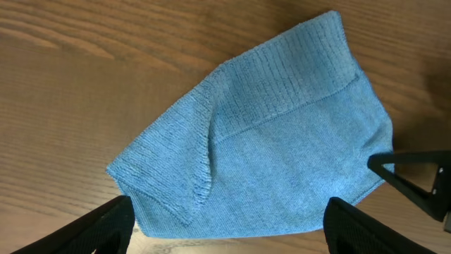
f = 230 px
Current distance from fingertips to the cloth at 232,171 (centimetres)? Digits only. 16.5
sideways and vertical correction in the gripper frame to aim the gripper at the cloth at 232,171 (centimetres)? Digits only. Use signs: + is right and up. [0.7, -8.7]
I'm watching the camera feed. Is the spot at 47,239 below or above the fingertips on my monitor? below
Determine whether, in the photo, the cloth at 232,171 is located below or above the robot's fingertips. above
